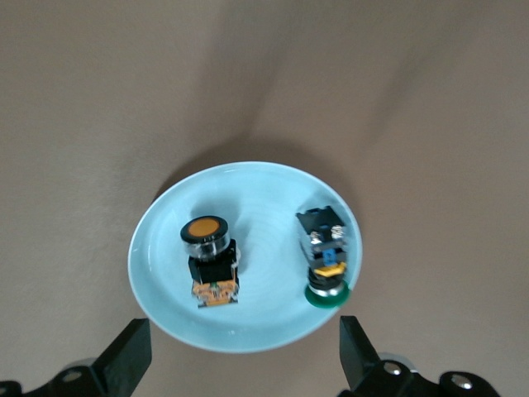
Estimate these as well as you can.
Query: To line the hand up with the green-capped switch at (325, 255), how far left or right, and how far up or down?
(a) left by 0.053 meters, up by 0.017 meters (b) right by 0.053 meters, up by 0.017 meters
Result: (b) right by 0.053 meters, up by 0.017 meters
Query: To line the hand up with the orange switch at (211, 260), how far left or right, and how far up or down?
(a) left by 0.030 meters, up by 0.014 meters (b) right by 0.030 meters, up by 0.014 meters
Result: (a) left by 0.030 meters, up by 0.014 meters
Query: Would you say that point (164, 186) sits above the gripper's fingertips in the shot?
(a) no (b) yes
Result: (b) yes
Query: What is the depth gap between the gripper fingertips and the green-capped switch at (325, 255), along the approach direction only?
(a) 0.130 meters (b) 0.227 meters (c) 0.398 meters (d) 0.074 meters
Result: (d) 0.074 meters
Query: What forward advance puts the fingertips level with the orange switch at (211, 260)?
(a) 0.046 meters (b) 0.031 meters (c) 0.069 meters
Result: (c) 0.069 meters
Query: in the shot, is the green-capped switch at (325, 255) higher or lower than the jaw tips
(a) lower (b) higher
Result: (b) higher
